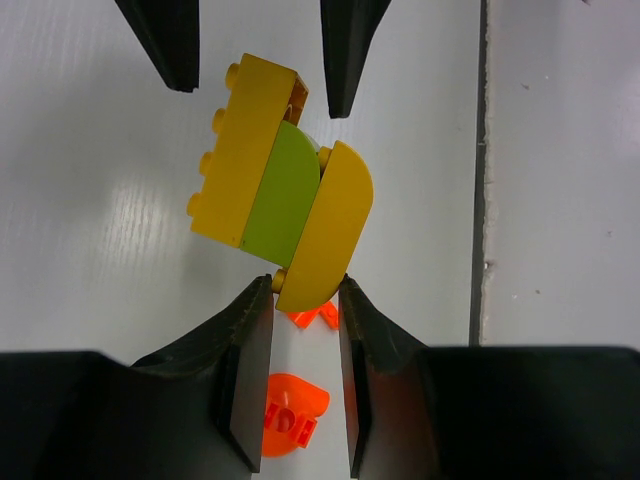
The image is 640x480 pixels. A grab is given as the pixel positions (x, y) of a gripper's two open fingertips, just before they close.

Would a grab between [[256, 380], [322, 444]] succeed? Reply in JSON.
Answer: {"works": true}

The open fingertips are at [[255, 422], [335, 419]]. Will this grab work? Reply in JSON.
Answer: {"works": true}

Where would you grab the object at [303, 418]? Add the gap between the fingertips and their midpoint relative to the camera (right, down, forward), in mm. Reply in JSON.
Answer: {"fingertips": [[266, 368], [309, 466]], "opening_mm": 64, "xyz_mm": [-21, 103, 226]}

